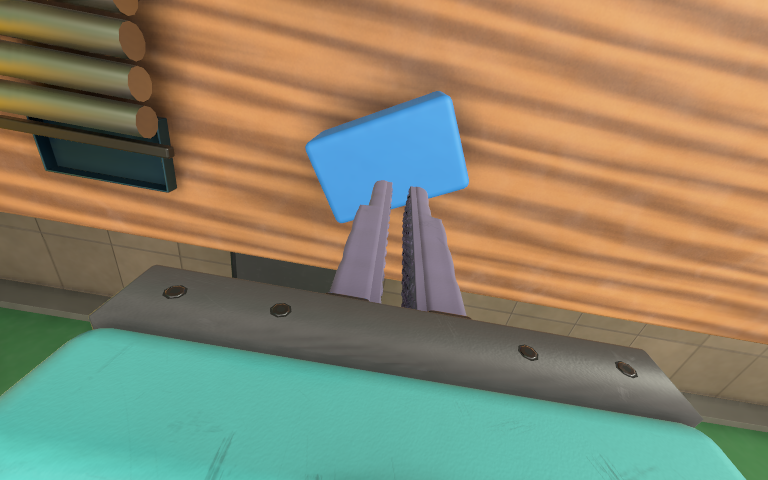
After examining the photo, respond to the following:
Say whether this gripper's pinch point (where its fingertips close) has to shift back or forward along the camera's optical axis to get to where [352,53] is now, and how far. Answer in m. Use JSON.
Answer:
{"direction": "forward", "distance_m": 0.151}

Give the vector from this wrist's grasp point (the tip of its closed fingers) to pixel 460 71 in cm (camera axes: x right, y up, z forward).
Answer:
(7.8, 16.7, 15.4)

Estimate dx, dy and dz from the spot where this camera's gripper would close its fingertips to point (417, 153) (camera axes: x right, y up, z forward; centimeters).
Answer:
(2.6, 6.5, 12.2)

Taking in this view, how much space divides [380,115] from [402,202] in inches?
3.73

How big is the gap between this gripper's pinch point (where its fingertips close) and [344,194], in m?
0.16

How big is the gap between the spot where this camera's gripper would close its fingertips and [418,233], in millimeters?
67

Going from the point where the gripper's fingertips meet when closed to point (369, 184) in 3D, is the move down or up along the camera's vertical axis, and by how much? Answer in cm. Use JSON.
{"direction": "up", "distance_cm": 3.6}

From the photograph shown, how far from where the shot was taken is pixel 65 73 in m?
0.33

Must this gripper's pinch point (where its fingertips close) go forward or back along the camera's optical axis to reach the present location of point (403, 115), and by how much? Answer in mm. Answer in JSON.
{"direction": "forward", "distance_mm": 106}

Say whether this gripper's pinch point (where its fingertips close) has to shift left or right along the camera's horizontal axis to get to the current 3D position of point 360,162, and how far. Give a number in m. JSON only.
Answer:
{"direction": "left", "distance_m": 0.034}

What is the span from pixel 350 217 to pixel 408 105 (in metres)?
0.14

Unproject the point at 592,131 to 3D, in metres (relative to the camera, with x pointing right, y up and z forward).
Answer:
(0.254, 0.132, 0.383)

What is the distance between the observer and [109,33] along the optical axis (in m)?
0.31

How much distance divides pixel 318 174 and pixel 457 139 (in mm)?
152

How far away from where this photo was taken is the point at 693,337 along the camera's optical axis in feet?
4.74

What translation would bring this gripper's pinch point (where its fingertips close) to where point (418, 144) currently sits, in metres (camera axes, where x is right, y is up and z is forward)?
(0.026, 0.073, 0.117)

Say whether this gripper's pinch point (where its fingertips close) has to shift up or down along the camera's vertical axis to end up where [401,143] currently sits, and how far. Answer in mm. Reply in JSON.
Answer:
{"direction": "up", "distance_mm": 74}

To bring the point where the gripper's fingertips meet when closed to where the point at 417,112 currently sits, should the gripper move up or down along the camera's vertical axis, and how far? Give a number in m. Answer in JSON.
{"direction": "up", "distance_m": 0.100}

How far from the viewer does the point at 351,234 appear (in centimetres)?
13.1

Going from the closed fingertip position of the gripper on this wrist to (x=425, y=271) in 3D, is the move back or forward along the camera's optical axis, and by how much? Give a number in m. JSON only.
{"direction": "back", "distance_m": 0.090}
